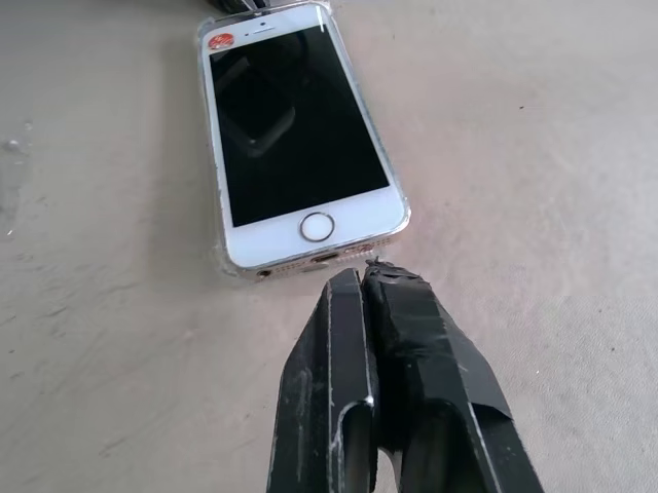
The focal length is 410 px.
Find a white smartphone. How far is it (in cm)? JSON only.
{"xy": [309, 192], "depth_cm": 13.4}
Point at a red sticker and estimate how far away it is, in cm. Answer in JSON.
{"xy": [224, 40], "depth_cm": 16.8}
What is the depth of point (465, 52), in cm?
16.7
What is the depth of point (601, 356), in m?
0.112
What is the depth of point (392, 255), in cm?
13.2
